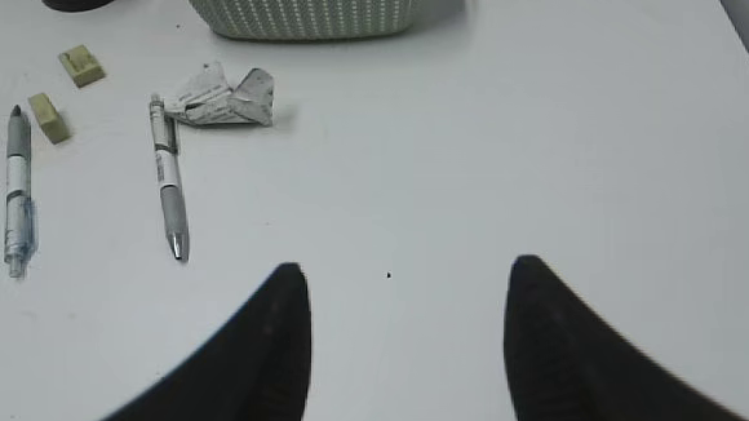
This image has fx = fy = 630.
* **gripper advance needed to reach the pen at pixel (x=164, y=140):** 12 in
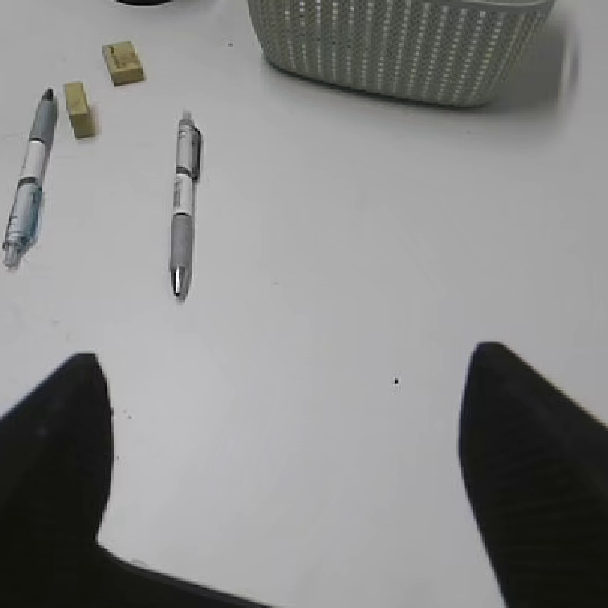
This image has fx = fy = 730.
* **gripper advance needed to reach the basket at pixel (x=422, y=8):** 14 in
